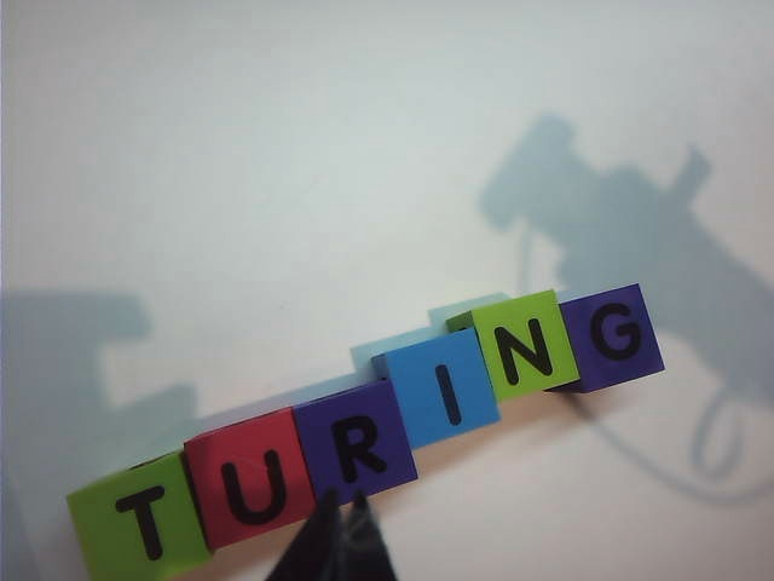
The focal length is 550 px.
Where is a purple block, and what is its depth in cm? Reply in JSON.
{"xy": [353, 438], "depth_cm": 26.8}
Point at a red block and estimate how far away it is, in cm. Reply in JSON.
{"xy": [248, 469], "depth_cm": 25.8}
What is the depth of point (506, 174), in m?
0.361
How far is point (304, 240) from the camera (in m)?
0.331
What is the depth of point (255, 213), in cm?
32.8
